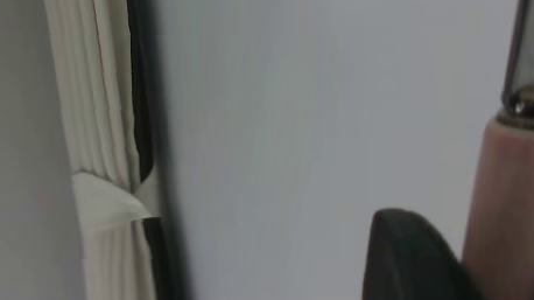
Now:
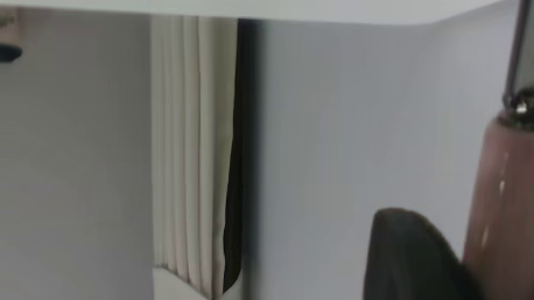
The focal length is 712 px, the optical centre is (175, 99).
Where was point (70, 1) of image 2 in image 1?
out of view
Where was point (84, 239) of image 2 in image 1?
[1, 163]
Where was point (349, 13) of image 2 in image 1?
out of view
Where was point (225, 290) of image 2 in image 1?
[142, 179]
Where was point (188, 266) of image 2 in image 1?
[104, 165]
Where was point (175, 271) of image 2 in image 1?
[93, 171]
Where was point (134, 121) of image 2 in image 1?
[34, 44]
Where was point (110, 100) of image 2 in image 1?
[7, 26]
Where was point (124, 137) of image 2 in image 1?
[26, 60]
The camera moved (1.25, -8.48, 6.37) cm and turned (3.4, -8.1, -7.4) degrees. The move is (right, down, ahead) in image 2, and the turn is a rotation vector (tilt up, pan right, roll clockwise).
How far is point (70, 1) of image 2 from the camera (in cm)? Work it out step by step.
Match in image 1: out of view, so can't triangulate
Depth by eye ~ 50.3 cm
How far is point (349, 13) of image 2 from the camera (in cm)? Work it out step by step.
Match in image 1: out of view, so can't triangulate
Depth by eye ~ 50.5 cm
